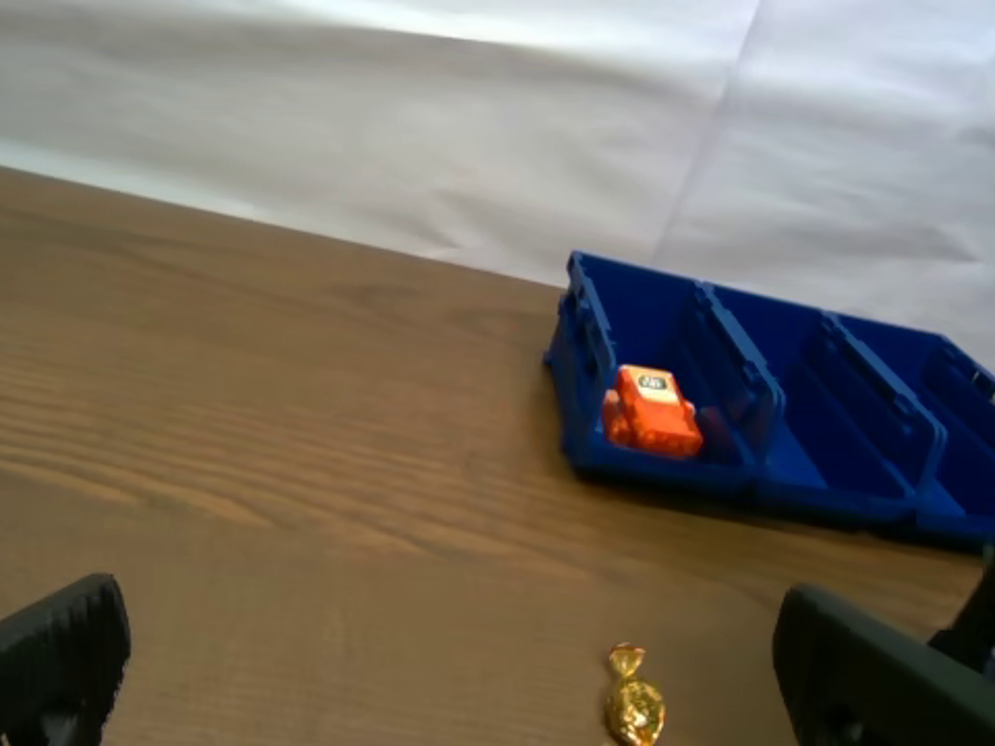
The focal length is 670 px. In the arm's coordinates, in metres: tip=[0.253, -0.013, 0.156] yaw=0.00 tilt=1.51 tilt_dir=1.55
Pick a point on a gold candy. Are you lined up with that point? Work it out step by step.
Gold candy: at (629, 695)
Spot straight below the gripper: below the image
Gap right in the image ≈ 0.110 m
Gap up in the image ≈ 0.107 m
Image right, in the arm's axes = (cos(yaw), sin(yaw)) = (cos(0.00), sin(0.00)) = (1.000, 0.000)
Image up, in the arm's axes = (-sin(yaw), cos(yaw)) = (0.000, 1.000)
Move = gap right · image right + gap up · image up = 0.110 · (1.000, 0.000) + 0.107 · (0.000, 1.000) = (0.110, 0.107) m
Target = tip + move = (0.253, -0.013) + (0.110, 0.107) = (0.363, 0.094) m
Distance to move = √(0.110² + 0.107²) = 0.153 m
Lined up (within 0.02 m)? 0.153 ≥ 0.02, so no
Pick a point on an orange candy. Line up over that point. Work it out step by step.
Orange candy: at (649, 407)
Spot straight below the gripper: below the image
Gap right in the image ≈ 0.137 m
Gap up in the image ≈ 0.271 m
Image right, in the arm's axes = (cos(yaw), sin(yaw)) = (cos(0.00), sin(0.00)) = (1.000, 0.000)
Image up, in the arm's axes = (-sin(yaw), cos(yaw)) = (0.000, 1.000)
Move = gap right · image right + gap up · image up = 0.137 · (1.000, 0.000) + 0.271 · (0.000, 1.000) = (0.137, 0.271) m
Target = tip + move = (0.253, -0.013) + (0.137, 0.271) = (0.390, 0.258) m
Distance to move = √(0.137² + 0.271²) = 0.304 m
Lined up already (within 0.02 m)? 0.304 ≥ 0.02, so no
